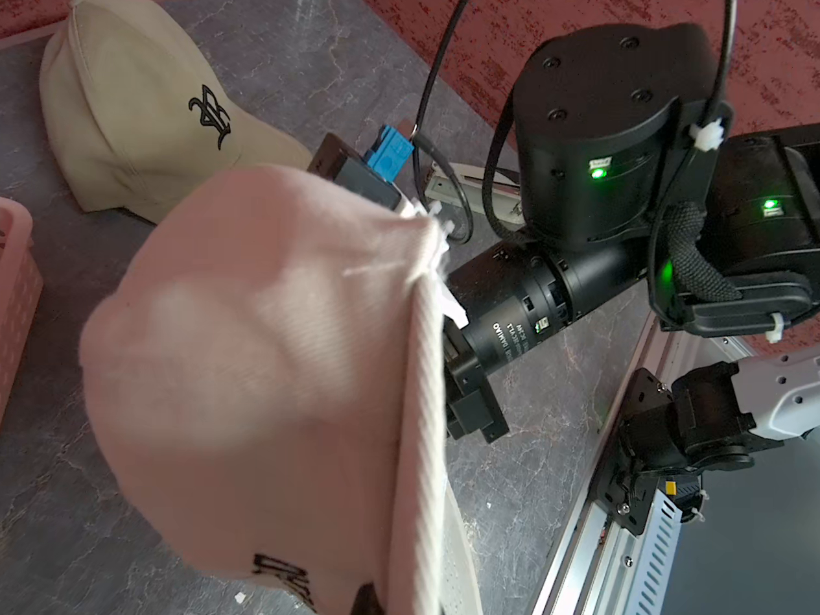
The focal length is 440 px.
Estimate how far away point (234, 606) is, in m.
0.33
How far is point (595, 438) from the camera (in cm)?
51.3
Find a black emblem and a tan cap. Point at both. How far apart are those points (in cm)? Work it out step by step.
Black emblem: at (212, 118), depth: about 39.7 cm
Tan cap: at (148, 126), depth: about 36.6 cm
Difference in the image plane: about 4.7 cm
Depth difference = 39.7 - 36.6 = 3.1 cm
Distance = sqrt(difference in the image plane^2 + depth difference^2) = sqrt(4.7^2 + 3.1^2) = 5.6 cm
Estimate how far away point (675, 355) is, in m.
0.62
